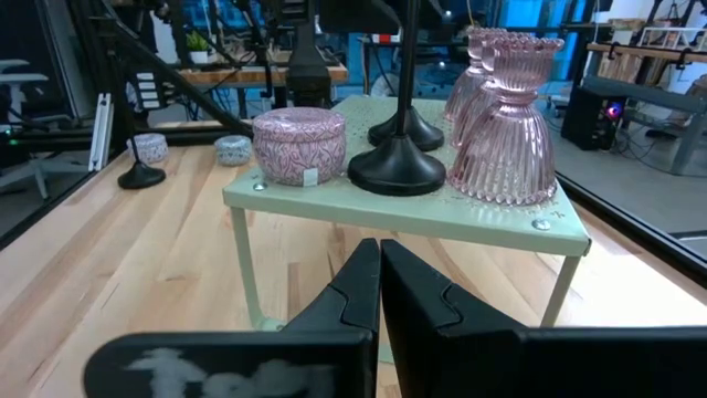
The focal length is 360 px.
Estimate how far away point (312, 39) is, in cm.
66.1
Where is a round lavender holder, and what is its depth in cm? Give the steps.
Position in the image: (301, 138)
Edges: (254, 149), (344, 144)
Apparent size = √((344 − 254)² + (149 − 144)²) = 90 px
Actual size ≈ 5.8 cm
Depth = focal length × actual size / apparent size = 360 × 5.8 / 90 = 23.2 cm
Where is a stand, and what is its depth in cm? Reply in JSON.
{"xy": [393, 170], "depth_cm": 22.9}
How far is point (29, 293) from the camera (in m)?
0.339
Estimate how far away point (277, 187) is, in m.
0.236
